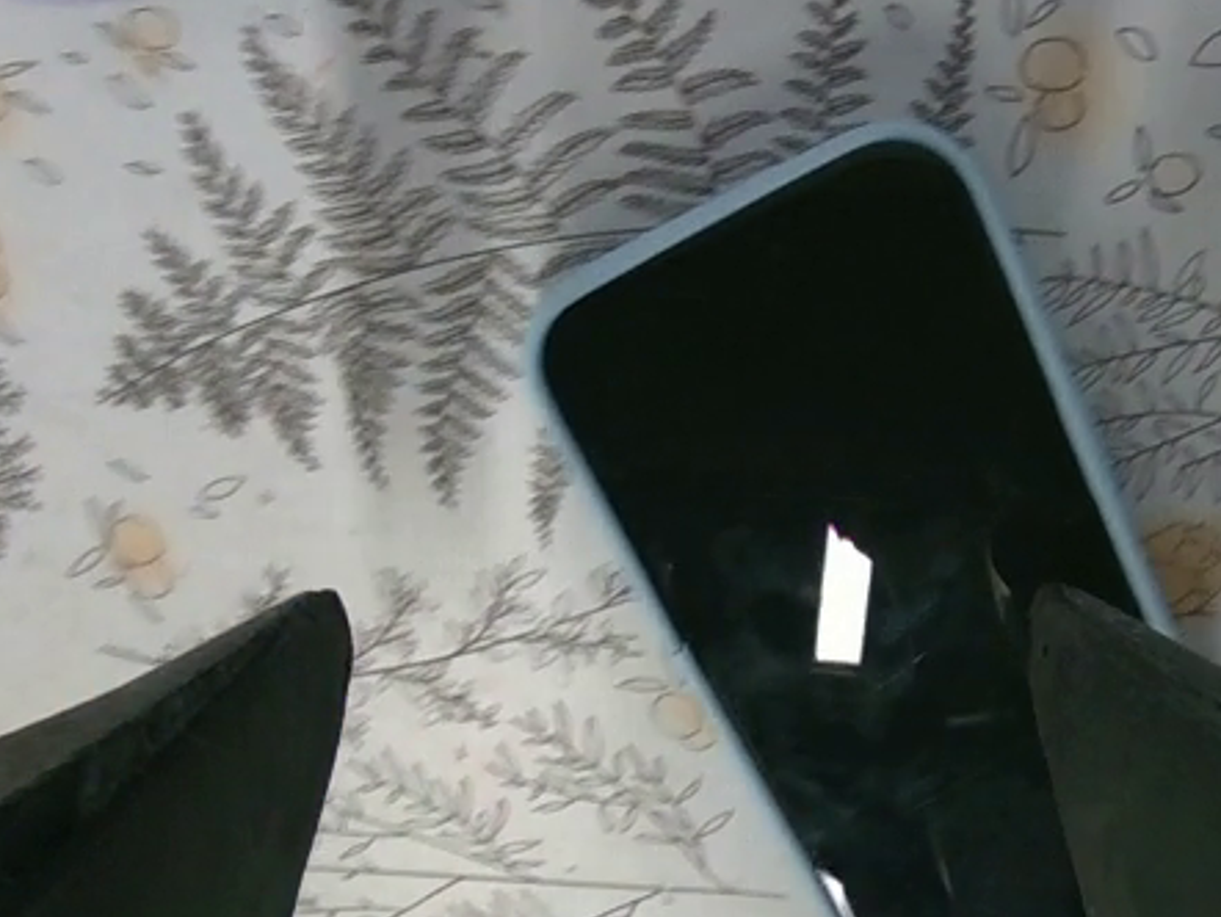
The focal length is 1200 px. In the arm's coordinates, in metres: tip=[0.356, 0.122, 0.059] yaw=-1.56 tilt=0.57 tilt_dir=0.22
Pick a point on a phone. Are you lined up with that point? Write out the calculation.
Phone: at (821, 426)
Where the gripper would land: (722, 501)
Offset right in the image ≈ 0.015 m
Offset up in the image ≈ 0.013 m
Image right, in the arm's axes = (cos(yaw), sin(yaw)) = (cos(-1.56), sin(-1.56)) = (0.011, -1.000)
Image up, in the arm's axes = (-sin(yaw), cos(yaw)) = (1.000, 0.011)
Move = offset right × image right + offset up × image up = 0.015 × (0.011, -1.000) + 0.013 × (1.000, 0.011) = (0.013, -0.015) m
Goal = tip + move = (0.356, 0.122) + (0.013, -0.015) = (0.369, 0.107) m
Distance to move = √(0.013² + (-0.015)²) = 0.01985 m
Lined up (within 0.02 m)? 0.01985 < 0.02, so yes
